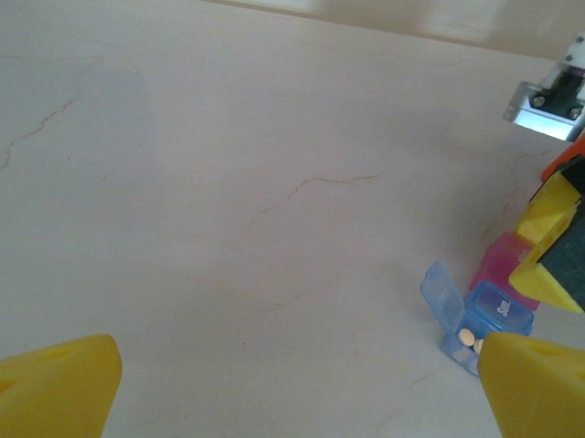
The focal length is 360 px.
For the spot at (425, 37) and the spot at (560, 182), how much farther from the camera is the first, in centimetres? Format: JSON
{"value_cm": 26.9}
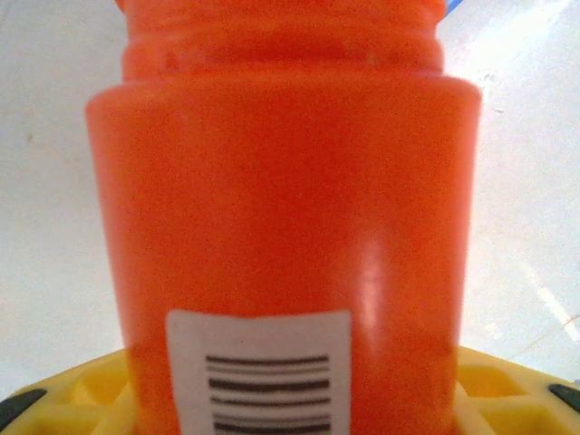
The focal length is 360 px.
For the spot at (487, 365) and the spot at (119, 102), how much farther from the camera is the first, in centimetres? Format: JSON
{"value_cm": 2.2}
